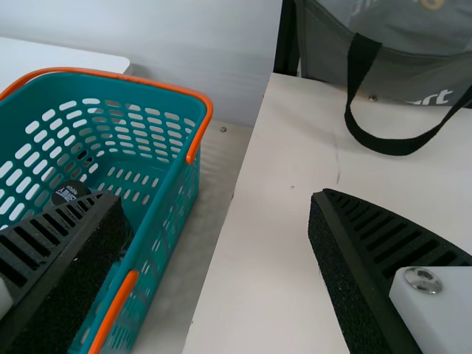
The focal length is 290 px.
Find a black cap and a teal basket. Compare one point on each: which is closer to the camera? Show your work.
Black cap: pixel (70, 192), depth: about 32.7 cm
Teal basket: pixel (110, 82), depth: about 42.4 cm
Comparison: 32.7 < 42.4
Answer: black cap
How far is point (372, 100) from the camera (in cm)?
45.7
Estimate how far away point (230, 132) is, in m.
0.609
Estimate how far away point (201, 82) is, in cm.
77.4
